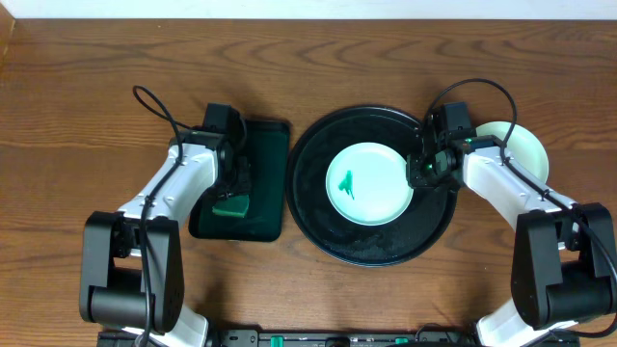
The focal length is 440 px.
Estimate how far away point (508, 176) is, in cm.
56.0
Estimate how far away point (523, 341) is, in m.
0.581
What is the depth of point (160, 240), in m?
0.445
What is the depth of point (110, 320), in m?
0.458
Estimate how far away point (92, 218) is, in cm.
45.6
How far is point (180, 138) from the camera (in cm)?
63.7
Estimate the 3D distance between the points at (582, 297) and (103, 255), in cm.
49.8
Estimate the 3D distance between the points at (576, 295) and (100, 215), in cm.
50.6
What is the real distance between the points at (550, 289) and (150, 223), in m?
0.424
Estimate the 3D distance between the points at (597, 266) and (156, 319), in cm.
46.0
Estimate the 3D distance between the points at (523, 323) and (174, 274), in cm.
41.8
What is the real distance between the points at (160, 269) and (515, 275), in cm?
39.0
